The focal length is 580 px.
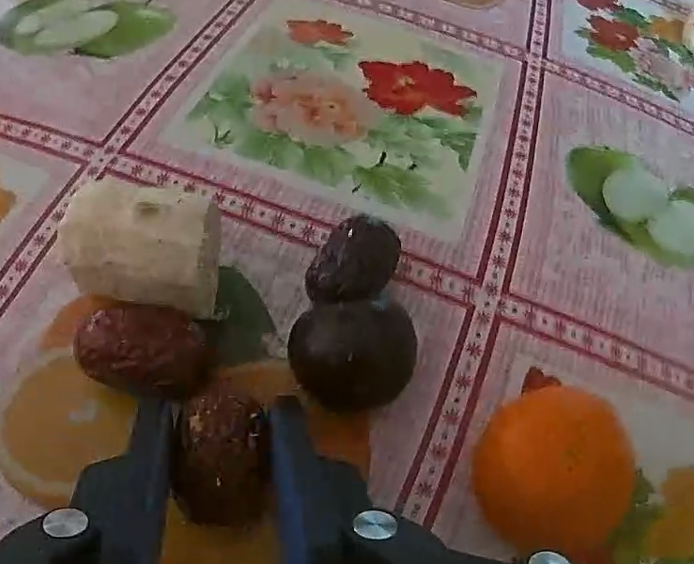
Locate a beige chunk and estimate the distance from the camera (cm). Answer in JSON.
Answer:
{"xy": [144, 250], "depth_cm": 11.7}

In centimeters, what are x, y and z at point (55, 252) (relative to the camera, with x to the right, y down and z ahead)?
(-8.0, -0.8, 14.6)

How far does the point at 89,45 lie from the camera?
7.70 inches

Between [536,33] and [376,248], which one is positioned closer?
[376,248]

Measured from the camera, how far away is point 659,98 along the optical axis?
0.218m

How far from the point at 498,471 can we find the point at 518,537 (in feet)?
0.051

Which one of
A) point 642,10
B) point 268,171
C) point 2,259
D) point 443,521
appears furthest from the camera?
point 642,10

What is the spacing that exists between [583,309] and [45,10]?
24.1 cm

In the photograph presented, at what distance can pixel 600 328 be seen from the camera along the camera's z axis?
15.3 cm

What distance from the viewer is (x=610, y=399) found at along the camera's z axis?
0.142 metres

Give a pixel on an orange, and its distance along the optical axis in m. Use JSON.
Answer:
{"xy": [555, 472], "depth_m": 0.104}

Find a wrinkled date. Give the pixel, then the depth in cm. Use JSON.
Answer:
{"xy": [351, 258], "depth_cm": 13.7}

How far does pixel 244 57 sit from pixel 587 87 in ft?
0.450

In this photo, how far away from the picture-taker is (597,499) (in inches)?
3.99

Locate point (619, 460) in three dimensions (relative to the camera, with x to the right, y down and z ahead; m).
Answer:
(0.056, 0.035, 0.104)

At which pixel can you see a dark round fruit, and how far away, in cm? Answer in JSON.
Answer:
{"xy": [351, 348], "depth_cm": 12.1}

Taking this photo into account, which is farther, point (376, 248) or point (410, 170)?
point (410, 170)

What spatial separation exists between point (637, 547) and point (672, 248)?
9.7 cm

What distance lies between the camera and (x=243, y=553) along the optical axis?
11.3 cm

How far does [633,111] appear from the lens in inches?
8.22

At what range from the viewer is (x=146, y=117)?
176 mm
